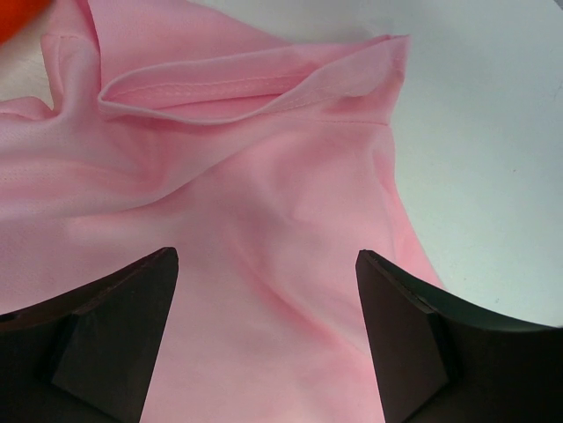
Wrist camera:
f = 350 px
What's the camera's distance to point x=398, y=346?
3.8 inches.
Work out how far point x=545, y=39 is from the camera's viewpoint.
9.6 inches.
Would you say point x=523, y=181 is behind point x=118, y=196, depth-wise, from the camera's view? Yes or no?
Yes.
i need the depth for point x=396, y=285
3.9 inches.
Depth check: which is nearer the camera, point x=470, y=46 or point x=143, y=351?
Point x=143, y=351.
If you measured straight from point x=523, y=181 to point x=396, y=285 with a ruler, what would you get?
9.7 inches.
